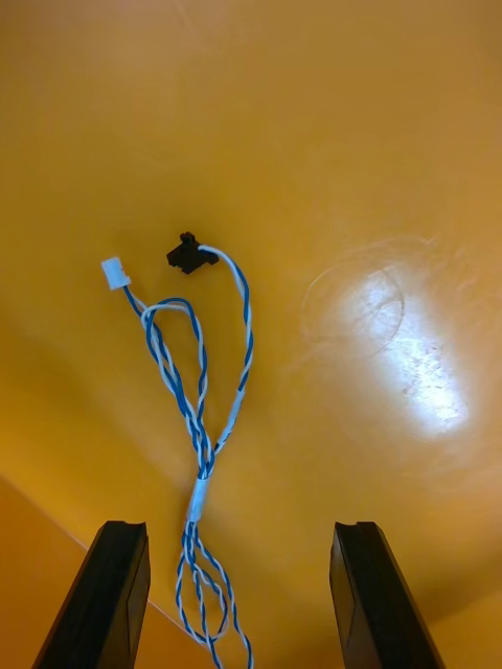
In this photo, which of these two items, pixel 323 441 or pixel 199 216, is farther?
pixel 323 441

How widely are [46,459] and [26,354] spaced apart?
0.132ft

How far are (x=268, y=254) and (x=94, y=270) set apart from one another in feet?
0.169

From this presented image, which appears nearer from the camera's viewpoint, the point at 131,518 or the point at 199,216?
the point at 199,216

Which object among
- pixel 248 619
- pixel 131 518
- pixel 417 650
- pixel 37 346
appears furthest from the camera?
pixel 248 619

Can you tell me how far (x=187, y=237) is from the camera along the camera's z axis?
113 mm

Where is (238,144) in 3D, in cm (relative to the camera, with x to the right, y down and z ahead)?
(-0.1, -5.1, 11.1)

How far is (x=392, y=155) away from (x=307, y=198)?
0.026 m

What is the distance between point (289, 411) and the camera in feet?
0.462

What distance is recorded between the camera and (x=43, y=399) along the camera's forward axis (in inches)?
5.37

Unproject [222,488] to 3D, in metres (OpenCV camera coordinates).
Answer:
(-0.007, 0.057, 0.151)

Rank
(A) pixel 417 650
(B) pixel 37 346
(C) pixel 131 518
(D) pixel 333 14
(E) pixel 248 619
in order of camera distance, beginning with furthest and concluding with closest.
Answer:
(E) pixel 248 619
(C) pixel 131 518
(B) pixel 37 346
(D) pixel 333 14
(A) pixel 417 650

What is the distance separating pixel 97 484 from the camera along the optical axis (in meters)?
0.149

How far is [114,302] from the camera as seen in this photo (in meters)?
0.125

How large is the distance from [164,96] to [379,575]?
0.123m

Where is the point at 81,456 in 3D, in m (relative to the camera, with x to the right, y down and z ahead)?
(-0.057, 0.043, 0.145)

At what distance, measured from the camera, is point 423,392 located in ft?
0.460

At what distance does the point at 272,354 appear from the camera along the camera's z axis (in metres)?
0.133

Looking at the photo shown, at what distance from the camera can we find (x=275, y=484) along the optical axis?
15.2cm

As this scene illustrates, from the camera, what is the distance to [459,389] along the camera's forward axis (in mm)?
140

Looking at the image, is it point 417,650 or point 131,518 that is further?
point 131,518

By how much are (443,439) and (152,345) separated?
108mm

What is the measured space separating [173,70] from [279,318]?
2.89 inches
